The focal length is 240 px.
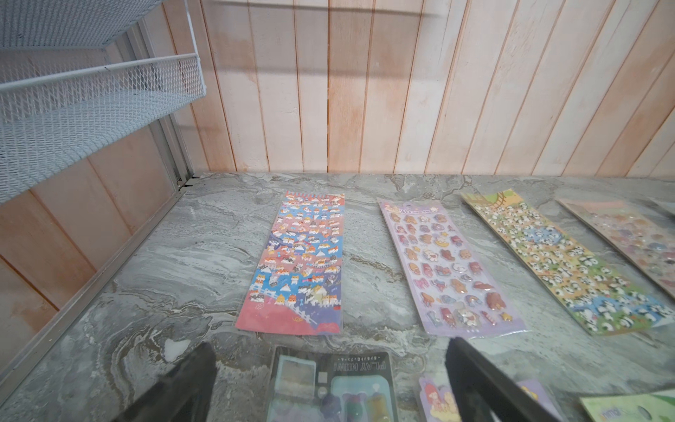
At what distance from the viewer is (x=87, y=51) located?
0.907ft

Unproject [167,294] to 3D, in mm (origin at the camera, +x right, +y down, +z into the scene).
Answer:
(-165, 74, 237)

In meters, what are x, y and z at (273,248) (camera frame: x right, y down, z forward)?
(-0.070, 0.036, 0.284)

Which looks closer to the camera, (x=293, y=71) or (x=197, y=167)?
(x=293, y=71)

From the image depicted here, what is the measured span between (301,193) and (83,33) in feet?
0.964

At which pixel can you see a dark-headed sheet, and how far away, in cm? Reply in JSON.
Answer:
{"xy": [330, 387], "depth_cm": 17.8}

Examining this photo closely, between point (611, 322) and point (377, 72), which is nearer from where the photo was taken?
point (611, 322)

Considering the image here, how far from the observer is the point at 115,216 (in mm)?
310

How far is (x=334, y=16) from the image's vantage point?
0.343m

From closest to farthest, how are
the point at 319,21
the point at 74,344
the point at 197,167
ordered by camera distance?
the point at 74,344
the point at 319,21
the point at 197,167

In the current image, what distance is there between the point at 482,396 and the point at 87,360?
0.905ft

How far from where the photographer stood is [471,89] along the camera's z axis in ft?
1.314

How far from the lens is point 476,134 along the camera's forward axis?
43.9 centimetres

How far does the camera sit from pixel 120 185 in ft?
1.046

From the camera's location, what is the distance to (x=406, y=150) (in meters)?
0.449

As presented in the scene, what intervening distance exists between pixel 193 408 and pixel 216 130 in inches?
16.71

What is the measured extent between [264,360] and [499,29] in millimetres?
515

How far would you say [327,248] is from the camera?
28.6 cm
